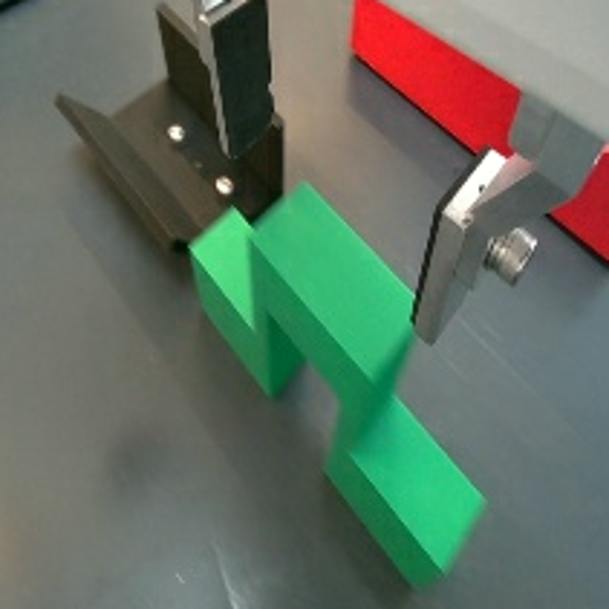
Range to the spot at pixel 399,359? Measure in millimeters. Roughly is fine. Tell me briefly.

The depth of the spot at pixel 399,359 is 166 mm.

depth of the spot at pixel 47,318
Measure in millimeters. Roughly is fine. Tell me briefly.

Looking through the camera, the spot at pixel 47,318 is about 262 mm away.

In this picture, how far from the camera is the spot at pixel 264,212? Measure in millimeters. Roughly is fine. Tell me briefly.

The camera sees the spot at pixel 264,212 at a depth of 297 mm.

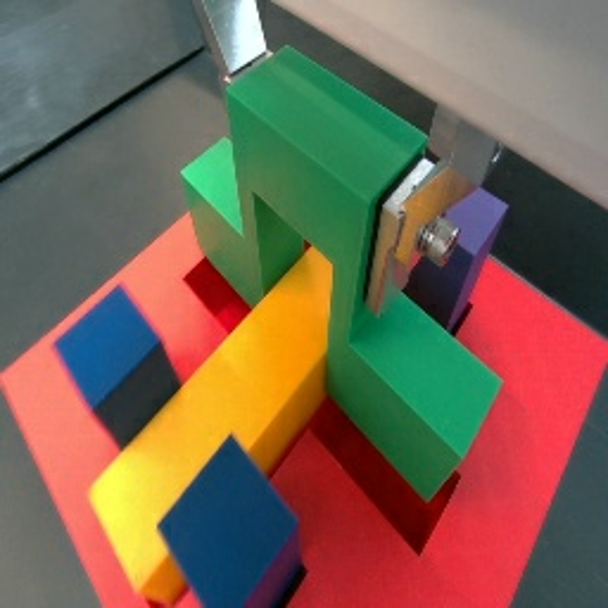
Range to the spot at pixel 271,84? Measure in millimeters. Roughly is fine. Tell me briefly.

The depth of the spot at pixel 271,84 is 126 mm.

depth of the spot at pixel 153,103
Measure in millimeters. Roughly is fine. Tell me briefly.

Looking through the camera, the spot at pixel 153,103 is about 400 mm away.

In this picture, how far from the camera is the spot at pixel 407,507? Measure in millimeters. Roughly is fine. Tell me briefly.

The camera sees the spot at pixel 407,507 at a depth of 199 mm.

